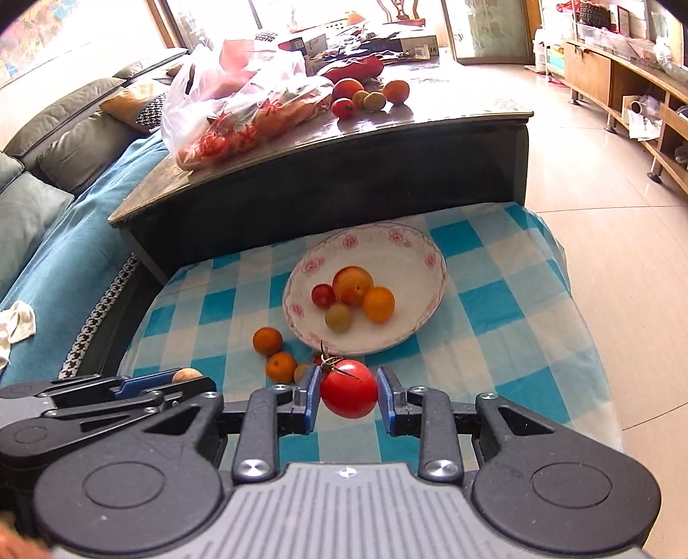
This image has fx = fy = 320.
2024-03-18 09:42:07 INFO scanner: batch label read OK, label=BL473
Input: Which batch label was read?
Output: The batch label read was BL473.
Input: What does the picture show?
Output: A robot gripper holds a tomato above a table with a plate of fruit, in a living room with a sofa.
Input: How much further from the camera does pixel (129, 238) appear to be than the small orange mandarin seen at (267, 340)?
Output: 12.7 cm
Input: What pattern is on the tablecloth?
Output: It has a checked pattern.
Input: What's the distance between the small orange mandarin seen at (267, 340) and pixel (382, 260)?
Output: 16.4 cm
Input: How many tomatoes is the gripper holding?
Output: Just one.
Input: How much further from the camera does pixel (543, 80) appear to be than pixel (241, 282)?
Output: 103.1 cm
